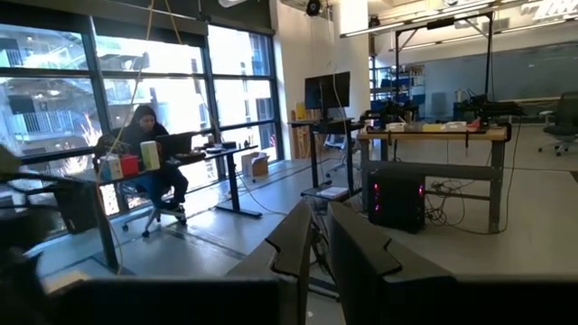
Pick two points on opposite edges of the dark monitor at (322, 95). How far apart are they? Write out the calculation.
Real size ≈ 48.4 cm
Edges: (305, 95), (349, 95)
Size in pixels = 349 − 305 = 44 px
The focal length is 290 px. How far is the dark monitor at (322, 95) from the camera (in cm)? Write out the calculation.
Depth = focal length × real size ÷ size in pixels = 290 × 48.4 ÷ 44 = 319.0 cm
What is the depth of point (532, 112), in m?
4.403
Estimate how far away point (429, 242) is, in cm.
239.9
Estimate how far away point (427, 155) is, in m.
3.420
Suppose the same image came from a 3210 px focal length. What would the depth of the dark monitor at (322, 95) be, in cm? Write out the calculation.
Depth = focal length × real size ÷ size in pixels = 3210 × 48.4 ÷ 44 = 3531.0 cm
